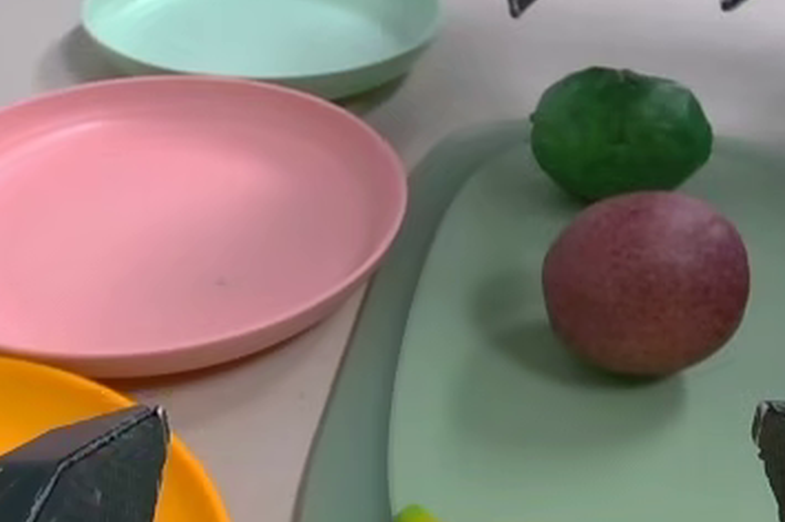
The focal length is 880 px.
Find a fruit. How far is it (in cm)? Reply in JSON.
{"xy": [613, 131], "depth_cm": 33.0}
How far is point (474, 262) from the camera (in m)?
0.326
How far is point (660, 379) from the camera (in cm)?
28.1
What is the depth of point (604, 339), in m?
0.254
